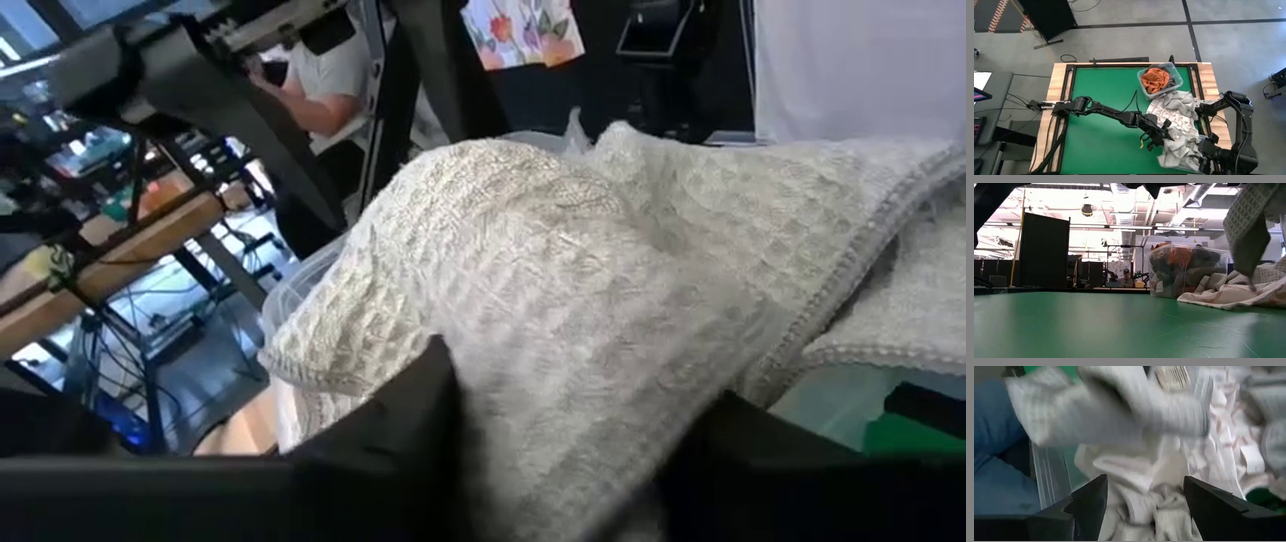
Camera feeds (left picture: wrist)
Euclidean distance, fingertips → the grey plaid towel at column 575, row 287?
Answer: 3.4 cm.
